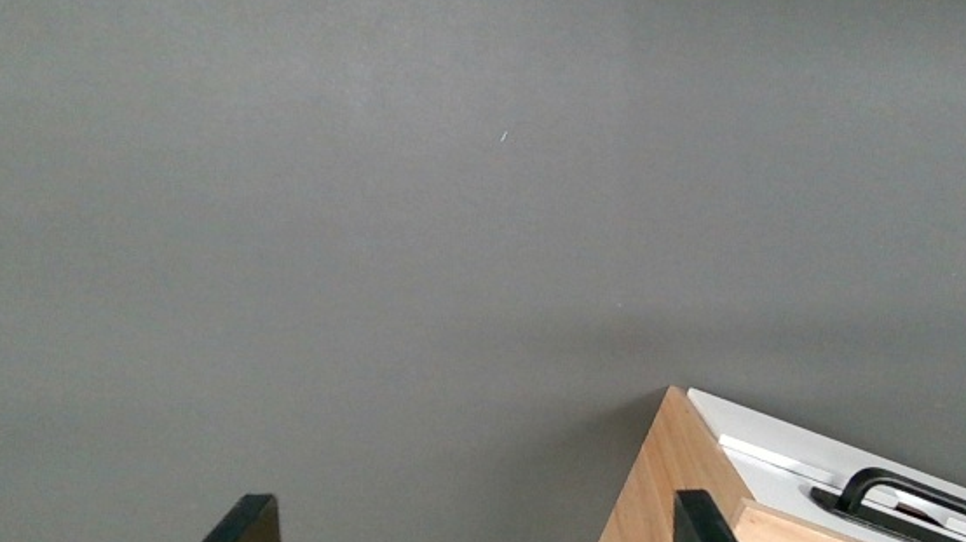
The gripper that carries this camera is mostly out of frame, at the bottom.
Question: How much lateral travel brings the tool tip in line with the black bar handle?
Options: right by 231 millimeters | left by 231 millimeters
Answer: right by 231 millimeters

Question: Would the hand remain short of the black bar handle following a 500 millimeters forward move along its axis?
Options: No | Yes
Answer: No

